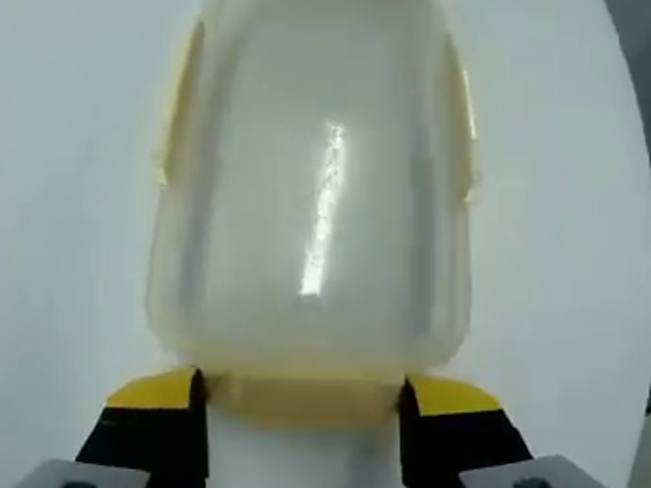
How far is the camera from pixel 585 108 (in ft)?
0.663

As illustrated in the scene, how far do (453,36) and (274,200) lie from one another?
0.145 m

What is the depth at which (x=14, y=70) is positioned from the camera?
0.598 ft

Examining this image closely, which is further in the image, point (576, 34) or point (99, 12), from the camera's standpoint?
point (576, 34)

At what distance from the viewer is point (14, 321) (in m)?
0.156

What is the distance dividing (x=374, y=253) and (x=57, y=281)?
0.150 m

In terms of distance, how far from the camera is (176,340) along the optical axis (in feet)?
0.516

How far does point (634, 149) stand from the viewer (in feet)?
0.654

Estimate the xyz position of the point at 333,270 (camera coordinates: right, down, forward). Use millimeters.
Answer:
(3, 11, 162)

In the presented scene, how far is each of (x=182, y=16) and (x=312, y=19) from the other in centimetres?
7.9

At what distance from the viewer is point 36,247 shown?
0.164m

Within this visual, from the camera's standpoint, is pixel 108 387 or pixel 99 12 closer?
pixel 108 387

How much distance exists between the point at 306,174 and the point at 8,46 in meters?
0.234

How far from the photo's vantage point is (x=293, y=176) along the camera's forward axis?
17.0 cm

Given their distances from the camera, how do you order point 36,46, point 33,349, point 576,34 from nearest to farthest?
point 33,349
point 36,46
point 576,34

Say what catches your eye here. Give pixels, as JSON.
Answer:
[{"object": "clear plastic food container", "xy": [316, 178]}]

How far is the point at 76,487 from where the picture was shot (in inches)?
2.11

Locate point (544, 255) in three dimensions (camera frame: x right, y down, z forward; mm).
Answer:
(111, 9, 182)
